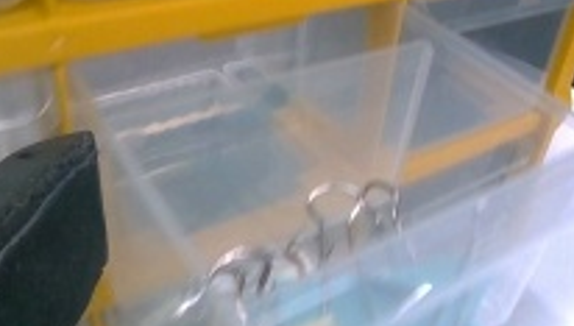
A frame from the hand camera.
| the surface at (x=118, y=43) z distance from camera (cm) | 16 |
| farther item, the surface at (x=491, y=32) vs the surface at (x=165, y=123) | surface at (x=491, y=32) |
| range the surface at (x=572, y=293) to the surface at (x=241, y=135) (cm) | 29 |
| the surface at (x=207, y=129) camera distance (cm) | 19 |
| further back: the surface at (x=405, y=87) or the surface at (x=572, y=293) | surface at (x=572, y=293) |
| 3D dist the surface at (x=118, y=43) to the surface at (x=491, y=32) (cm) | 17 |
